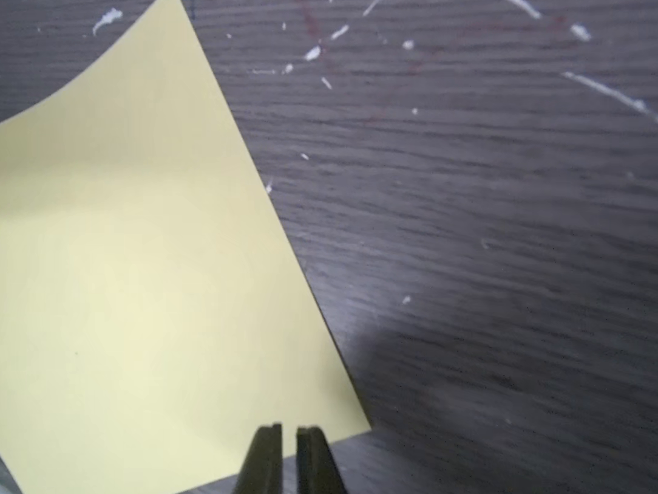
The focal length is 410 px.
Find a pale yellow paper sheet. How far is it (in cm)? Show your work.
Position in the image: (105, 299)
Opposite edges: (21, 113), (189, 488)
Apparent span = sqrt((189 - 21)^2 + (488 - 113)^2) = 411 px
Physical span ≈ 13.3 cm
Depth = focal length * physical span / apparent span = 410 * 13.3 / 411 = 13.3 cm
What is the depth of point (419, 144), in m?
0.103
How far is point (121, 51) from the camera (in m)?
0.137
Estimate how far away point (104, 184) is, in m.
0.133
